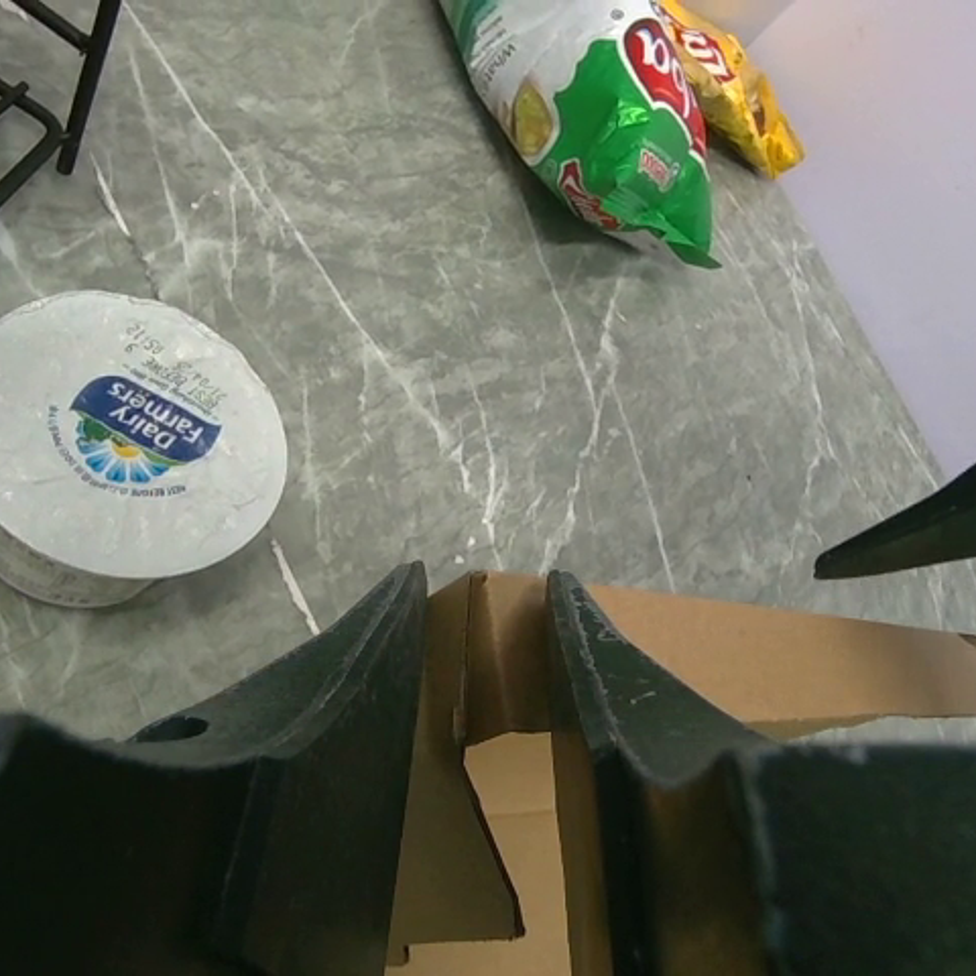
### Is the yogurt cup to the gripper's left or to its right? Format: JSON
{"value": "left"}

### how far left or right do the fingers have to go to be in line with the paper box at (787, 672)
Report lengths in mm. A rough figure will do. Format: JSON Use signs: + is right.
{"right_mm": 71}

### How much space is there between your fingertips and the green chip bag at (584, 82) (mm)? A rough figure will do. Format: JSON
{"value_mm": 306}

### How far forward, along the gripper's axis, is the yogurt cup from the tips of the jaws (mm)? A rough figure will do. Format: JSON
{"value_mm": 43}

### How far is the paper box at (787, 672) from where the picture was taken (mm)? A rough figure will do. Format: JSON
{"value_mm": 191}

